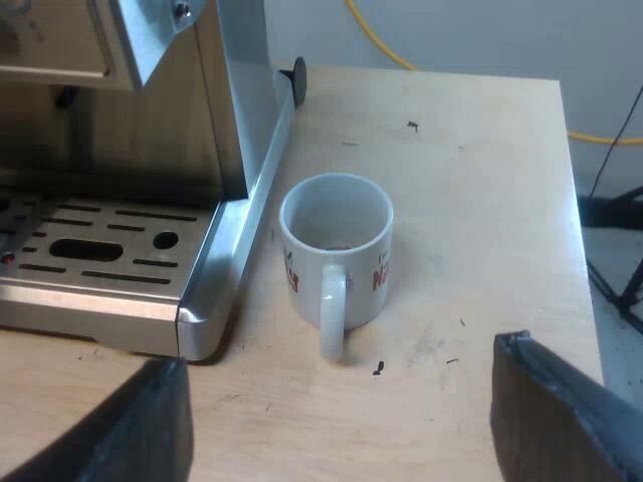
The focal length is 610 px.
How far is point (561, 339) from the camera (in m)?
0.475
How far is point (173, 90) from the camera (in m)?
0.438
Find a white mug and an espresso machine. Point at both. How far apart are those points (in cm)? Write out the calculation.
White mug: pixel (336, 216), depth ≈ 48.0 cm
Espresso machine: pixel (148, 109), depth ≈ 45.2 cm
Gap in the image plane ≈ 15.7 cm
Depth gap = 48.0 - 45.2 = 2.8 cm
Straight-line distance = √(gap in the image plane² + depth gap²) = √(15.7² + 2.8²) = 15.9 cm
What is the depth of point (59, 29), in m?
0.288
